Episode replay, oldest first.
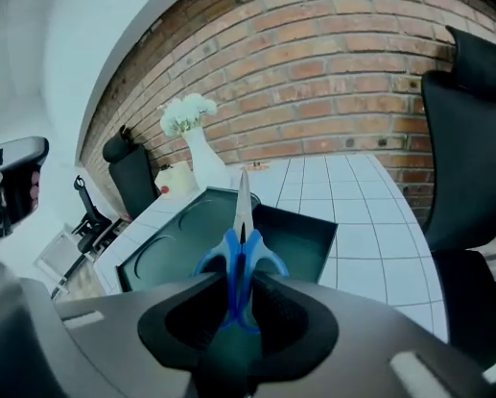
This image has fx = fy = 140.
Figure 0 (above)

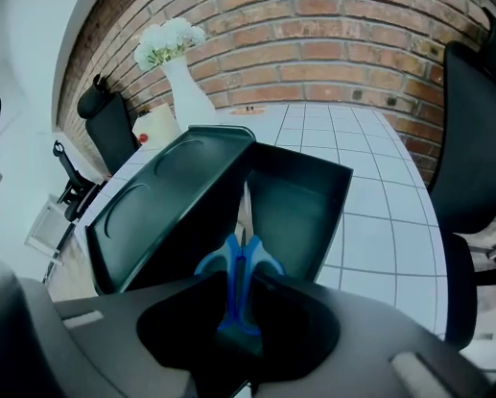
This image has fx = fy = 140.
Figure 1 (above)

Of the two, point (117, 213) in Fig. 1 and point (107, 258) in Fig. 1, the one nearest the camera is point (107, 258) in Fig. 1.
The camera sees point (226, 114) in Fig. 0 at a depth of 479 mm.
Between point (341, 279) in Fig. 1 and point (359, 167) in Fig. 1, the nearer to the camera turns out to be point (341, 279) in Fig. 1.
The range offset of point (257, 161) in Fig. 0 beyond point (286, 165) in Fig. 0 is 88 mm.
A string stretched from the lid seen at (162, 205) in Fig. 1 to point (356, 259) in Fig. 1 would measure 222 mm.
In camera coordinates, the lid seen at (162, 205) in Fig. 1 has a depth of 145 mm.
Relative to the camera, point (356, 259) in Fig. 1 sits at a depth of 130 mm.
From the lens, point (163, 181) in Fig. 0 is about 478 mm away.
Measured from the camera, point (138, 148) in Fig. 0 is 662 mm away.
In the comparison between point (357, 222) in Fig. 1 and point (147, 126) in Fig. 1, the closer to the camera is point (357, 222) in Fig. 1.
